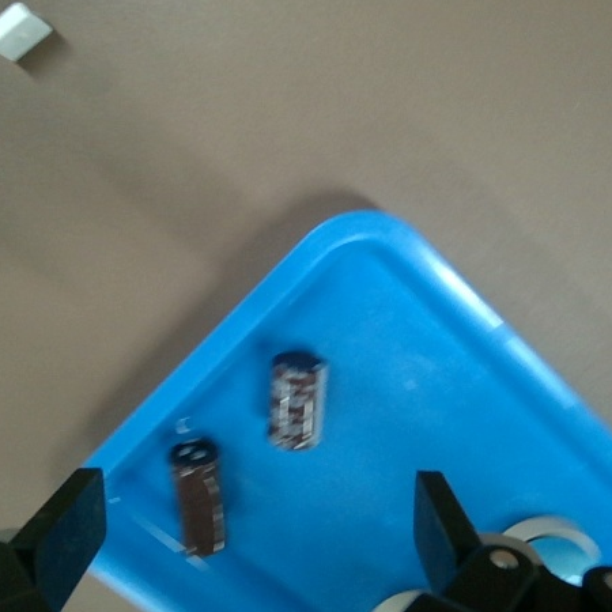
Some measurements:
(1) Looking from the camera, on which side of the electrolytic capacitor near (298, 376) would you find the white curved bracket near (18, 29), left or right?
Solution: Left.
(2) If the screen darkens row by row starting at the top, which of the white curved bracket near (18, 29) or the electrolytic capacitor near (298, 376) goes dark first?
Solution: The white curved bracket.
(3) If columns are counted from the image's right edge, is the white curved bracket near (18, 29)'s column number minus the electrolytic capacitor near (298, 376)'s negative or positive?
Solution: Positive.
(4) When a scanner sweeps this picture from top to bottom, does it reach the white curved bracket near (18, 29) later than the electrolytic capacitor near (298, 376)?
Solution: No.
